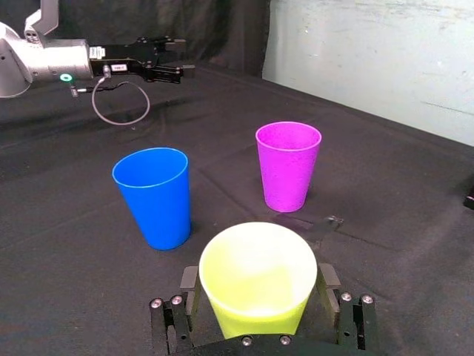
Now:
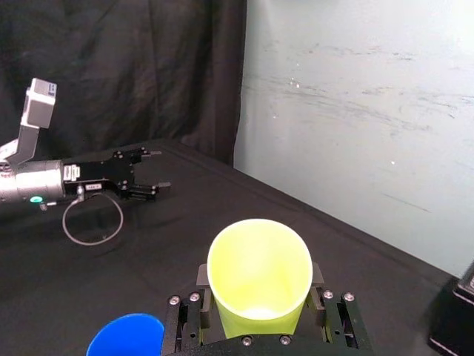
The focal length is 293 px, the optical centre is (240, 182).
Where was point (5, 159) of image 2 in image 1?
[31, 27]
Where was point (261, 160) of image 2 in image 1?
[292, 83]
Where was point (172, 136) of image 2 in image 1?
[200, 58]
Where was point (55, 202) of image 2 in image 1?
[85, 89]
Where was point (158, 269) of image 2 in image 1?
[184, 150]
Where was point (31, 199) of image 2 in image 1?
[61, 77]
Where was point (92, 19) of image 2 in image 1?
out of view
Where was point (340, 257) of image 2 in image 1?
[372, 141]
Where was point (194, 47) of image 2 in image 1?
out of view
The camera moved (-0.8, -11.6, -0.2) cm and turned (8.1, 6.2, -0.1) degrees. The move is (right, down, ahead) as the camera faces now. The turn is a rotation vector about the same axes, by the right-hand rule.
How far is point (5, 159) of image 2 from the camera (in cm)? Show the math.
Match in image 1: (31, 27)
Lens distortion: small
With the camera's turn undone = (31, 27) rotated by (-8.1, -6.2, 0.1) degrees = (-5, 66)
Disparity in y = 66 - 159 = -93 px
Pixels from centre = 66 - 182 = -116 px
Depth = (focal length * move down - pixels from centre * move ahead) / disparity = (293 * (-11.6) - (-116) * (-0.2)) / (-93) = (-3398.8 - 23.2) / (-93) = -3422 / (-93) = 36.8 cm
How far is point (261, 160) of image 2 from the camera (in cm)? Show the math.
Match in image 1: (292, 83)
Lens distortion: small
With the camera's turn undone = (292, 83) rotated by (-8.1, -6.2, 0.1) degrees = (259, 128)
Disparity in y = 128 - 160 = -32 px
Pixels from centre = 128 - 182 = -54 px
Depth = (focal length * move down - pixels from centre * move ahead) / disparity = (293 * (-11.6) - (-54) * (-0.2)) / (-32) = (-3398.8 - 10.8) / (-32) = -3409.6 / (-32) = 106.5 cm
